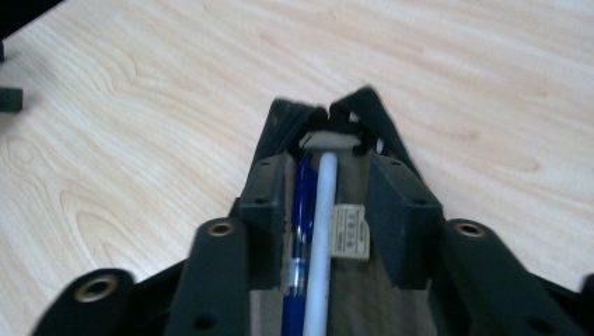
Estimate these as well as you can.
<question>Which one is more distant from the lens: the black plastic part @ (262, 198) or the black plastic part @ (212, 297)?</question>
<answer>My answer is the black plastic part @ (262, 198).</answer>
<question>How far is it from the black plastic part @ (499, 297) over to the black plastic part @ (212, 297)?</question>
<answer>About 6.1 cm, straight-line.</answer>
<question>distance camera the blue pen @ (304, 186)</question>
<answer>I'd say 20.5 cm.</answer>
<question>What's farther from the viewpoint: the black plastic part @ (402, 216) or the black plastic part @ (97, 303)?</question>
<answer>The black plastic part @ (402, 216) lies farther out.</answer>
